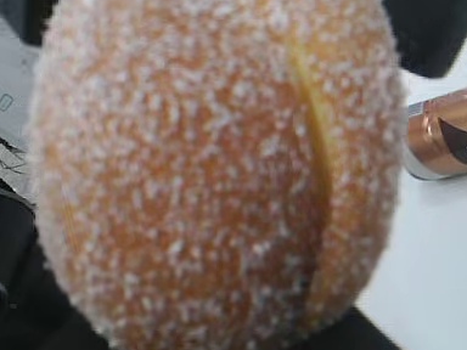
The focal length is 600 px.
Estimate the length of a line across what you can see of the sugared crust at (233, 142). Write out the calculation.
Real size ≈ 4.8 cm
Endpoints: (29, 142), (403, 142)
Apparent size = 403 - 29 = 374 px
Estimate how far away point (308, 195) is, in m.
0.073
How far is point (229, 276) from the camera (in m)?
0.072
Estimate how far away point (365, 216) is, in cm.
7.6
